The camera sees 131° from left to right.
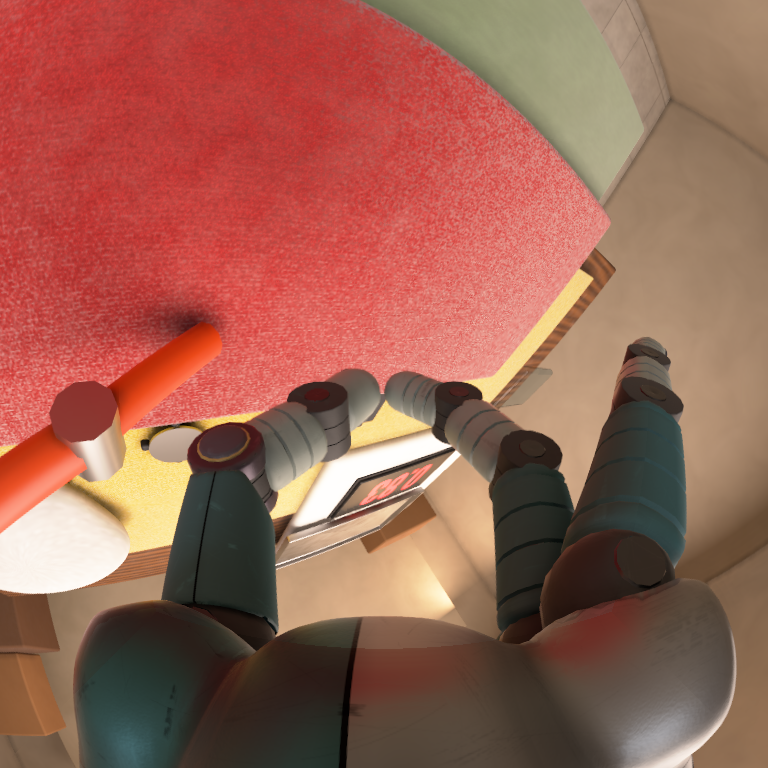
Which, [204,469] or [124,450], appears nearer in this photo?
[204,469]

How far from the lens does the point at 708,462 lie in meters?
1.428

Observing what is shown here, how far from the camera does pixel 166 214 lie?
0.209 metres

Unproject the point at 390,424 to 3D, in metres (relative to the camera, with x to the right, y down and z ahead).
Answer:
(0.017, 0.104, 0.861)

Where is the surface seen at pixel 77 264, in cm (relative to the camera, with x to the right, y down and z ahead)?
(-25.6, -10.0, 18.6)

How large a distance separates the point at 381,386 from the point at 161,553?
37.63 inches

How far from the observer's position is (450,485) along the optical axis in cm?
326.6

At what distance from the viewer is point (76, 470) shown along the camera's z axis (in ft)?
0.530

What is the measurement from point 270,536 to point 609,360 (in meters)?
2.487

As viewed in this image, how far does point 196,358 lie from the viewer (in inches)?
10.82

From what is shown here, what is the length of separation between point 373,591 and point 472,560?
1.337m

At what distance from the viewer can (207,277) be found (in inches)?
10.89

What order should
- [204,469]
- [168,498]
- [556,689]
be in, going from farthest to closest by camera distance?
[168,498] → [204,469] → [556,689]

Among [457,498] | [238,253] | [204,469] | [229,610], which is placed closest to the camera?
[229,610]

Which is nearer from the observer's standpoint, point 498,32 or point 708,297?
point 498,32

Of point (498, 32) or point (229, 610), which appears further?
point (498, 32)

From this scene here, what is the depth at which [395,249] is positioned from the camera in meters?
0.372

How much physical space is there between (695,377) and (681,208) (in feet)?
3.660

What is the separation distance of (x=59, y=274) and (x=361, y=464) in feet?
2.639

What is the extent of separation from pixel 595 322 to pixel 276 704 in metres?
2.559

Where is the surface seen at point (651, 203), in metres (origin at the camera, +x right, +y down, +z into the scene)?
(1.808, -1.220, 1.535)

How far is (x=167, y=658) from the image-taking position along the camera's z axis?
0.115 feet

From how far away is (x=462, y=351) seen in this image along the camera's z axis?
66.1cm
